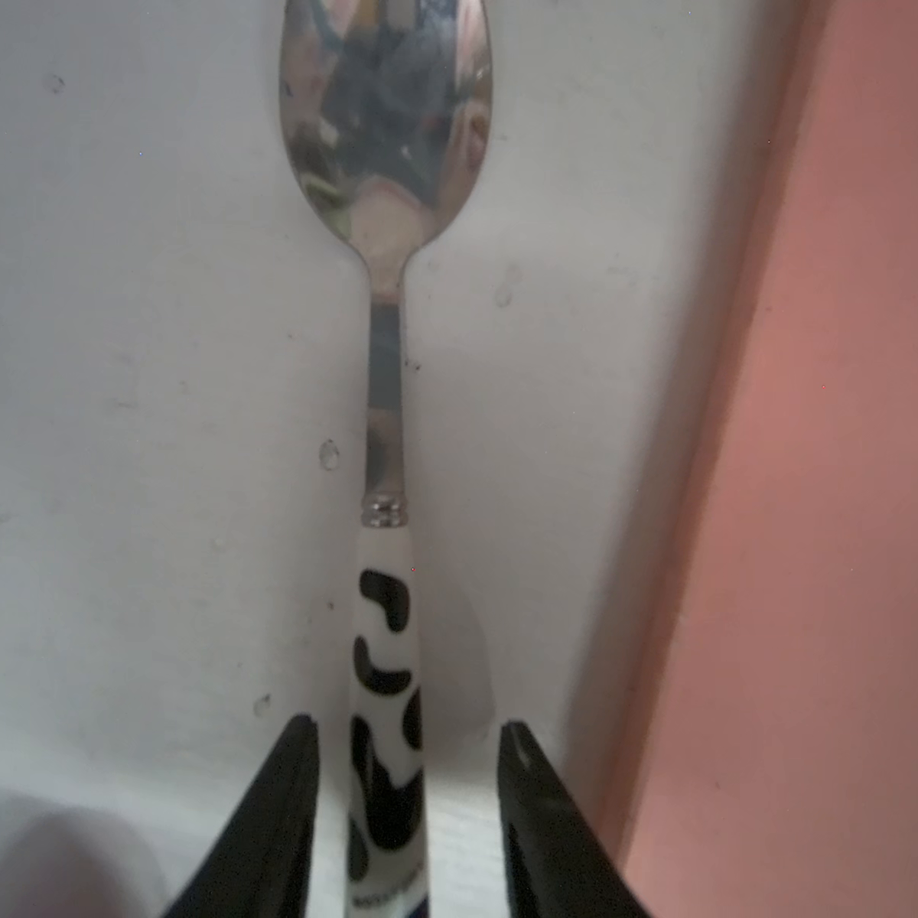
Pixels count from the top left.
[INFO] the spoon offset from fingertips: left: 0.5 cm, up: 10.4 cm, forward: 4.9 cm
